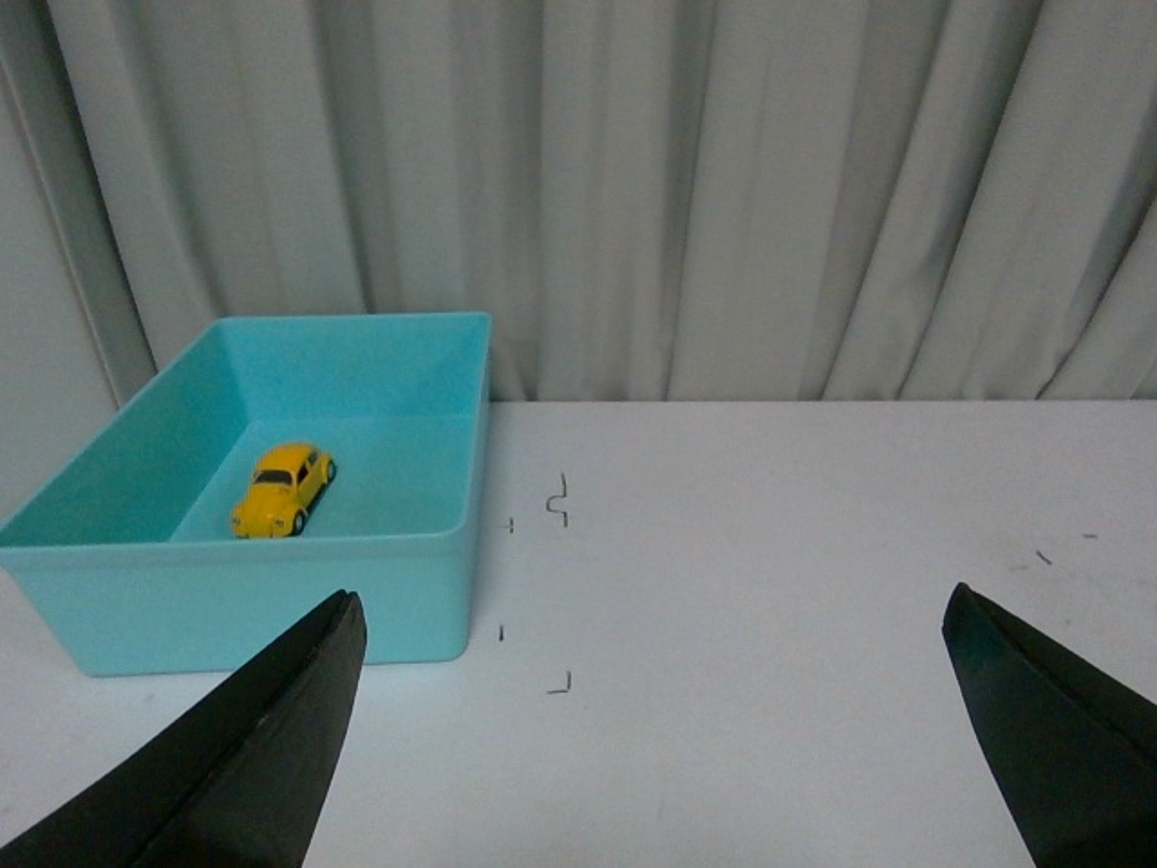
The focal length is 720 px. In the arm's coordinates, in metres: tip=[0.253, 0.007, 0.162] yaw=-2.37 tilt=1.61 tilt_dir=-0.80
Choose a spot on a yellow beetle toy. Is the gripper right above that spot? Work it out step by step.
Yellow beetle toy: pixel (282, 490)
Where the gripper would land: below the picture
Error right in the picture ≈ -0.205 m
Error up in the picture ≈ 0.339 m
Picture right, in the arm's axes = (cos(yaw), sin(yaw)) = (cos(-2.37), sin(-2.37)) = (-0.717, -0.697)
Picture up, in the arm's axes = (-sin(yaw), cos(yaw)) = (0.697, -0.717)
Move = error right × picture right + error up × picture up = -0.205 × (-0.717, -0.697) + 0.339 × (0.697, -0.717) = (0.383, -0.100) m
Goal = tip + move = (0.253, 0.007) + (0.383, -0.100) = (0.636, -0.093) m
Distance to move = √(0.383² + (-0.100)²) = 0.396 m
Lined up (within 0.02 m)? 0.396 ≥ 0.02, so no
